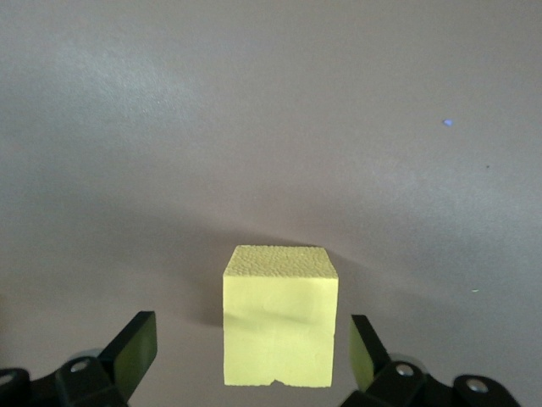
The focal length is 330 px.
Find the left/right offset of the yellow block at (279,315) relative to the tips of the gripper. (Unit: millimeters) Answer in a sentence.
The left/right gap between the gripper fingers and the yellow block at (279,315) measures 14 millimetres to the right.
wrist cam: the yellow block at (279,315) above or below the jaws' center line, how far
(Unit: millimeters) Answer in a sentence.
Measured in the wrist cam image, the yellow block at (279,315)'s vertical distance from the end effector's aim line is 5 millimetres up.
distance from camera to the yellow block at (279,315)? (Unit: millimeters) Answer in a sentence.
Measured from the camera, the yellow block at (279,315) is 170 millimetres away.
